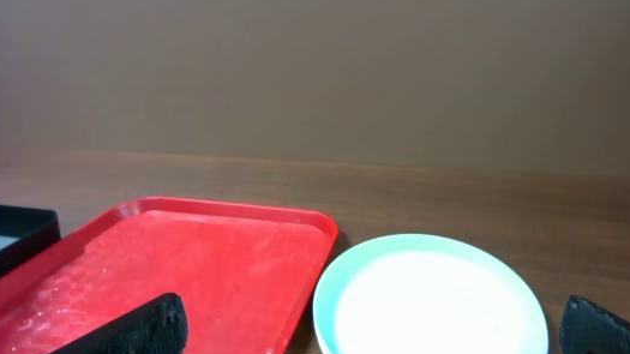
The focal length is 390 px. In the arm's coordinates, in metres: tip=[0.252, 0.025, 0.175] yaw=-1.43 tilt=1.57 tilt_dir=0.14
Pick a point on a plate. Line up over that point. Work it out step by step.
Plate: pixel (429, 317)
Going straight down, the gripper lands: below the picture
Offset right in the picture ≈ 0.046 m
Offset up in the picture ≈ 0.173 m
Picture right, in the arm's axes = (cos(yaw), sin(yaw)) = (cos(-1.43), sin(-1.43)) = (0.140, -0.990)
Picture up, in the arm's axes = (-sin(yaw), cos(yaw)) = (0.990, 0.140)
Move = offset right × picture right + offset up × picture up = 0.046 × (0.140, -0.990) + 0.173 × (0.990, 0.140) = (0.178, -0.021) m
Target = tip + move = (0.252, 0.025) + (0.178, -0.021) = (0.430, 0.004) m
Distance to move = √(0.178² + (-0.021)²) = 0.179 m
Lined up before moving (within 0.02 m)? 0.179 ≥ 0.02, so no
